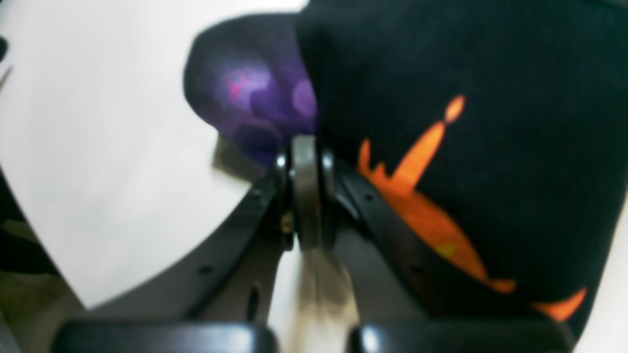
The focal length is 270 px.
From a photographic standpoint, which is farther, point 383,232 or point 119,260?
point 119,260

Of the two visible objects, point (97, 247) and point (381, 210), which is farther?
point (97, 247)

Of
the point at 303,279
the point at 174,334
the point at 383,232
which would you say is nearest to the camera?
the point at 174,334

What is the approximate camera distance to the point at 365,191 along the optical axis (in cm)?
8.5

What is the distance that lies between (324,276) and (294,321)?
2.4 cm

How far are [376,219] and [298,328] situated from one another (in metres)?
0.081

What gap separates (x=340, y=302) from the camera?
0.123 metres

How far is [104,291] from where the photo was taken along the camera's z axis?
0.145m

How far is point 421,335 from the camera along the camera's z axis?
0.039m

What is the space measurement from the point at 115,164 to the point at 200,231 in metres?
0.077

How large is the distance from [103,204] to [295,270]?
124 mm

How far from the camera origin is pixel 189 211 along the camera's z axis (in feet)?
0.480

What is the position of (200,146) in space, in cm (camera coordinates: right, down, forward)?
(-6.6, -1.8, 15.6)

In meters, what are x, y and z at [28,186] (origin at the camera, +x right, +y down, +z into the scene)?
(-0.192, 0.006, 0.177)

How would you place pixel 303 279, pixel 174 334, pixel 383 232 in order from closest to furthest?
pixel 174 334 → pixel 383 232 → pixel 303 279

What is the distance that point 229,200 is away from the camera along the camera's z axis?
0.144 metres

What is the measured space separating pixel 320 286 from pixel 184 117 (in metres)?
0.125

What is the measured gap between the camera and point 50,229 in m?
0.164

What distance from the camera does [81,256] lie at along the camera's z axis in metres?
0.154

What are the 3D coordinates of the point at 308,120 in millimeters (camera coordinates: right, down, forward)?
(-3, -26, 126)

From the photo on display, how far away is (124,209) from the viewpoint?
0.155 meters

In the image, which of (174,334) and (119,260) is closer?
(174,334)

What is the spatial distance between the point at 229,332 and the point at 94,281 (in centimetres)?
15.9
